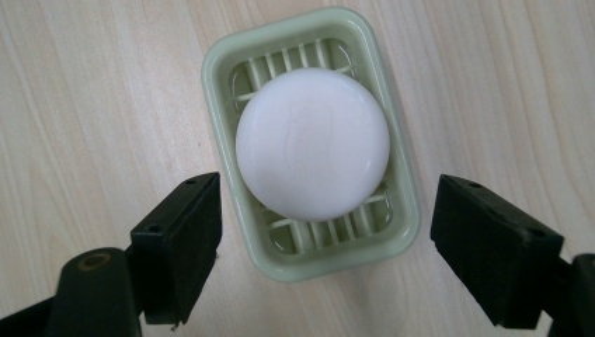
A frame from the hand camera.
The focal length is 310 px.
the round white soap bar aperture needed (mm): 63
the pale green slatted soap dish depth (from camera) (mm): 141
the round white soap bar depth estimate (mm): 123
